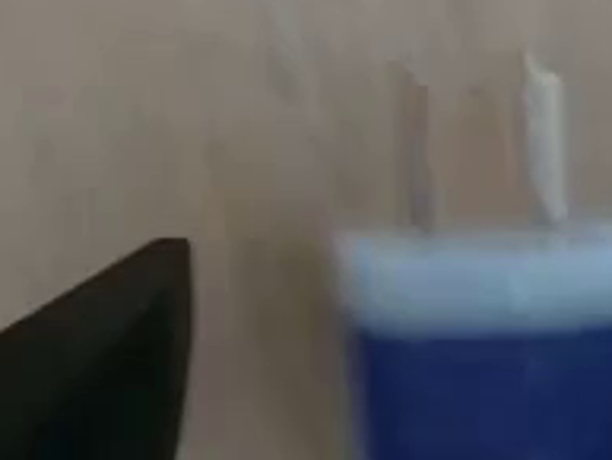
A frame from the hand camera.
depth of the point at (x=578, y=277)
8.8 cm from the camera.
Pick the nearer of the point at (x=331, y=147) and the point at (x=537, y=245).
The point at (x=537, y=245) is nearer the lens.
Which of the point at (x=372, y=401) and the point at (x=572, y=160) is at the greater distance from the camera?
The point at (x=572, y=160) lies farther out.
Please give distance of the point at (x=537, y=245) from the point at (x=572, y=160).
Just about 3.1 cm.
Any idea how far the point at (x=401, y=401) is from the point at (x=331, y=147)?
Approximately 3.6 cm.
Nearer to camera: the point at (x=401, y=401), or the point at (x=543, y=144)?
The closer one is the point at (x=401, y=401).
How far would I have to move to get from the point at (x=372, y=401) to the point at (x=578, y=277) in a straight line?
2.1 cm or so.
